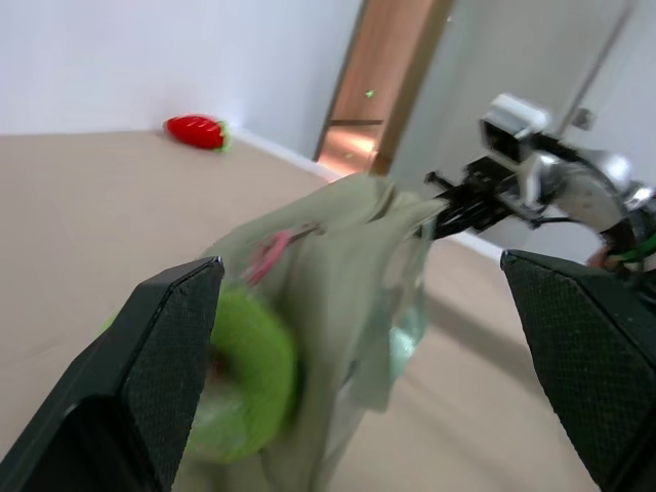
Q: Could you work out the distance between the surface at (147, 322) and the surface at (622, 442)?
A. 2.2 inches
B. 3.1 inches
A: B. 3.1 inches
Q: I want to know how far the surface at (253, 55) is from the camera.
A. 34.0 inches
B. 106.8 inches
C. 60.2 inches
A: A. 34.0 inches
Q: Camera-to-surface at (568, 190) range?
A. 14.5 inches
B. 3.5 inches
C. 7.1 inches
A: A. 14.5 inches
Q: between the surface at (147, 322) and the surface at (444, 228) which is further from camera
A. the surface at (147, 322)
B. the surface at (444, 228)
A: B. the surface at (444, 228)
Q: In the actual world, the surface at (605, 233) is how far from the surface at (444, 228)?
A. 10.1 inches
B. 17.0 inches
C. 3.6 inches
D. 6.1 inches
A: D. 6.1 inches
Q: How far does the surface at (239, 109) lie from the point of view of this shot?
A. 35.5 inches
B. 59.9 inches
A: A. 35.5 inches
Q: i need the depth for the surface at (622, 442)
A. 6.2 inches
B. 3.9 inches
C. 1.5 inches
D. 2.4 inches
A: D. 2.4 inches
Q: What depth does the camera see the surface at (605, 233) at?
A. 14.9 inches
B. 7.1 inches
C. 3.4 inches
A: A. 14.9 inches
